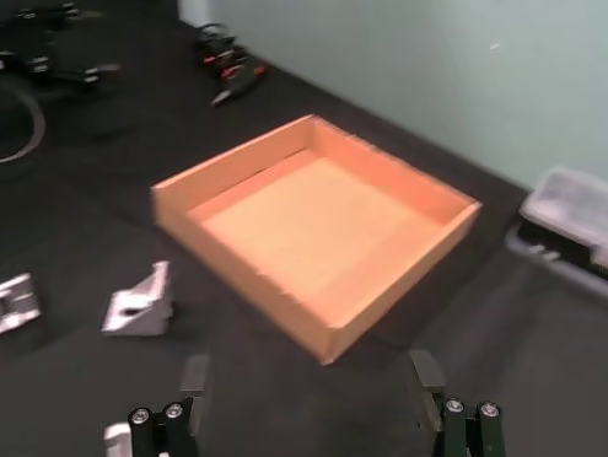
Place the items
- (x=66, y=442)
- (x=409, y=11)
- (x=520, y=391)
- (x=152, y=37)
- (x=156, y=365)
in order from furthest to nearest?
(x=409, y=11) > (x=152, y=37) > (x=520, y=391) > (x=156, y=365) > (x=66, y=442)

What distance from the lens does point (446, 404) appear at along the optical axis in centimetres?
14.2

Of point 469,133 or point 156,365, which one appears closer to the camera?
point 156,365

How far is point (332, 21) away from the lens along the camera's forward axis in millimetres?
934

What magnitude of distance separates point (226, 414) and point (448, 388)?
15.2 centimetres

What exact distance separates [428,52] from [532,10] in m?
0.177

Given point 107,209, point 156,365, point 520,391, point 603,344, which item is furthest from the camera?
point 107,209

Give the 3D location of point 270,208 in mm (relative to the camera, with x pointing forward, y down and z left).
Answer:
(455, -19, 32)

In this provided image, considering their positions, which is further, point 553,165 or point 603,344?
point 553,165

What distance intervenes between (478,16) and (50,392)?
752 mm

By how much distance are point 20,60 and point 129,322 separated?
256 mm

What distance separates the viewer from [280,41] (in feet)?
3.446

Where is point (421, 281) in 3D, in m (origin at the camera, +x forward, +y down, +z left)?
(0.413, 0.044, -0.098)

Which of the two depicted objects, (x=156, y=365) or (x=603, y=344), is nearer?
(x=156, y=365)

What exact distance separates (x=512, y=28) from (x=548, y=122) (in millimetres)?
150

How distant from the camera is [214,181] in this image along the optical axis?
447 millimetres

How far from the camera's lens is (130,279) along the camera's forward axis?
37.3 centimetres

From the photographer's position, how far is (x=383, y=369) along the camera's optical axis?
1.134 feet

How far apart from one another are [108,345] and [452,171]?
1.291 feet

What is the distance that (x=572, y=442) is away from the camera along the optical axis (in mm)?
325

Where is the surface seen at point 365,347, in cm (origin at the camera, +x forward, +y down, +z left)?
(35.7, 8.5, -4.4)

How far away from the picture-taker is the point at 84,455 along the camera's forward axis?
27.5 cm

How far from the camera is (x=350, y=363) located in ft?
1.132
